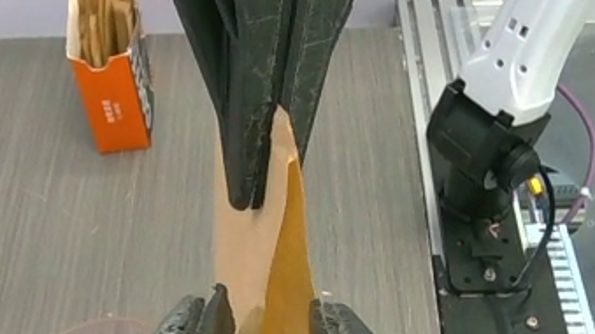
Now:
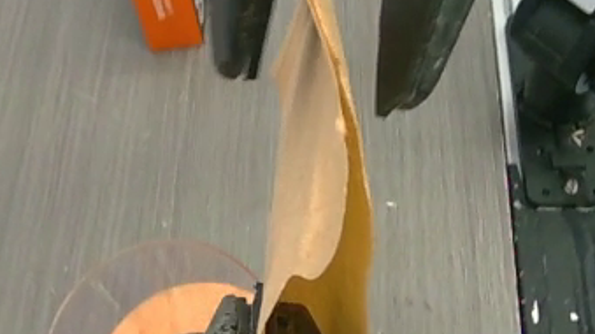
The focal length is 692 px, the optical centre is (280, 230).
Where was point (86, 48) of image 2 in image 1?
[38, 150]
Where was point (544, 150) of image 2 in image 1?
[464, 241]
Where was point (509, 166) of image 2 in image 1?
[434, 257]
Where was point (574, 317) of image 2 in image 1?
out of view
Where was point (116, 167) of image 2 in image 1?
[64, 262]
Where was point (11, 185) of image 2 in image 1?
out of view
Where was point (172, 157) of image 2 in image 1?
[119, 251]
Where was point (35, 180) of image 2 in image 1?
out of view
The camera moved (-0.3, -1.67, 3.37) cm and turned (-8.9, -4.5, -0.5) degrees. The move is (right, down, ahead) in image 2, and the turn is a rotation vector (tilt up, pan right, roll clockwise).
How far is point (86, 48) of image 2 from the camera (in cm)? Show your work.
Match in image 1: (38, 150)
Lens distortion: small
Corrected for the turn = (38, 150) rotated by (8.9, 4.5, 0.5) degrees = (92, 40)
Shift in y = 40 - 48 = -8 px, too small to triangulate
Estimated depth: about 69.2 cm
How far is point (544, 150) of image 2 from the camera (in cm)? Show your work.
Match in image 1: (464, 241)
Lens distortion: small
Corrected for the turn = (464, 241) rotated by (8.9, 4.5, 0.5) degrees = (526, 134)
Shift in x = 526 - 544 = -18 px
Pixels from centre = 526 - 280 = 246 px
Depth = (focal length * move right - pixels from centre * move ahead) / shift = (692 * (-0.3) - 246 * 3.37) / (-18) = (-207.6 - 829.02) / (-18) = -1036.62 / (-18) = 57.6 cm
